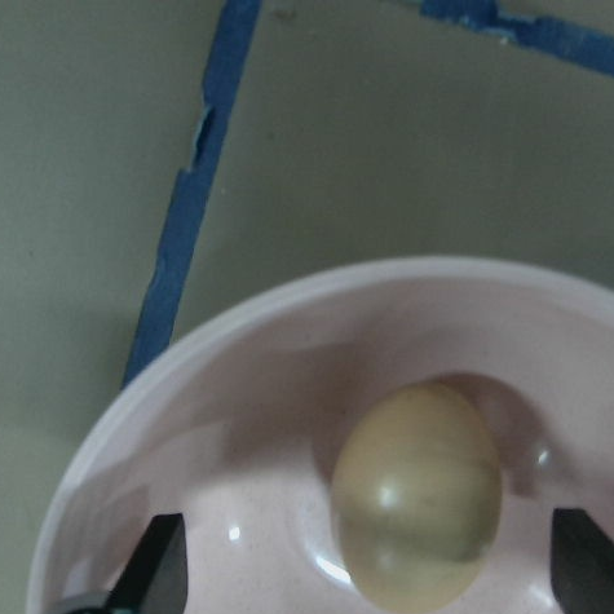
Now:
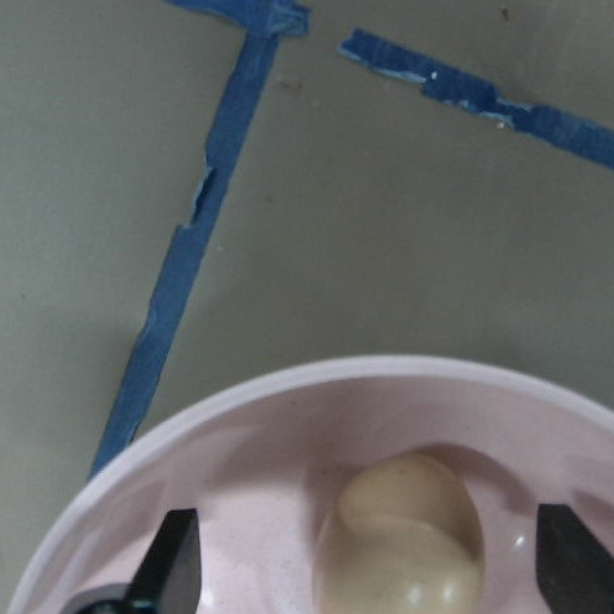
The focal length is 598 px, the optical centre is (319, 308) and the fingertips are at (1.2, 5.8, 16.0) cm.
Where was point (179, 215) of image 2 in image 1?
[180, 159]
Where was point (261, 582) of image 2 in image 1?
[289, 526]
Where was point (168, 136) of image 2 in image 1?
[164, 77]
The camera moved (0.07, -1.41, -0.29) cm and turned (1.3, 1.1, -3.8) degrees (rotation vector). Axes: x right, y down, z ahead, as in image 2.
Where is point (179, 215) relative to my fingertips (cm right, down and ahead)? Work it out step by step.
In image 1: (180, 159)
Lens distortion: small
Corrected for the turn = (180, 159) rotated by (-1.3, -1.1, 3.8) degrees = (178, 163)
Disparity in y = 163 - 215 = -52 px
Pixels from centre = 163 - 308 = -145 px
Depth = (focal length * move down - pixels from centre * move ahead) / disparity = (598 * (-1.41) - (-145) * (-0.29)) / (-52) = (-843.18 - 42.05) / (-52) = -885.23 / (-52) = 17.0 cm
Right of the camera = (x - centre x) * depth / focal length = (179 - 319) * 17.0 / 598 = -4.0 cm
Down from the camera = (y - centre y) * depth / focal length = (215 - 308) * 17.0 / 598 = -2.6 cm
Offset = (right, down, depth) - fingertips = (-4.0, -2.6, 17.0) - (1.2, 5.8, 16.0) = (-5.2, -8.4, 1.0) cm
Is that point where the fingertips would close? no
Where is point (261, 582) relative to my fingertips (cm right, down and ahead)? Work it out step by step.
In image 1: (289, 526)
Lens distortion: small
Corrected for the turn = (289, 526) rotated by (-1.3, -1.1, 3.8) degrees = (262, 539)
Disparity in y = 539 - 582 = -43 px
Pixels from centre = 539 - 308 = 231 px
Depth = (focal length * move down - pixels from centre * move ahead) / disparity = (598 * (-1.41) - 231 * (-0.29)) / (-43) = (-843.18 - (-66.99)) / (-43) = -776.19 / (-43) = 18.1 cm
Right of the camera = (x - centre x) * depth / focal length = (261 - 319) * 18.1 / 598 = -1.8 cm
Down from the camera = (y - centre y) * depth / focal length = (582 - 308) * 18.1 / 598 = 8.3 cm
Offset = (right, down, depth) - fingertips = (-1.8, 8.3, 18.1) - (1.2, 5.8, 16.0) = (-3.0, 2.5, 2.1) cm
Is that point where the fingertips would close? no
